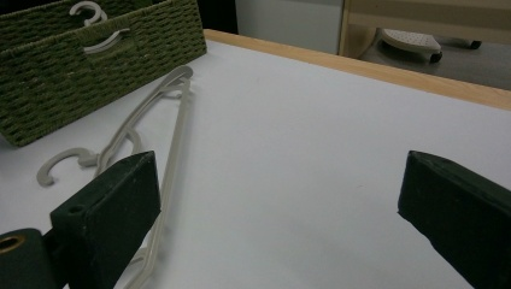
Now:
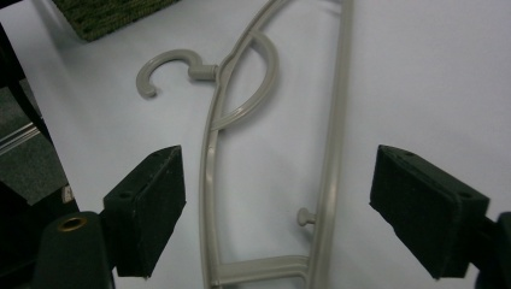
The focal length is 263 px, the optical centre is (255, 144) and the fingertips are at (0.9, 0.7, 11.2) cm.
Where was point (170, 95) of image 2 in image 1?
[65, 181]
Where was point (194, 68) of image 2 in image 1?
[82, 158]
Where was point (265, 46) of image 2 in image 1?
[133, 137]
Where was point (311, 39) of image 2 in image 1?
[165, 128]
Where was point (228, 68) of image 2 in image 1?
[107, 154]
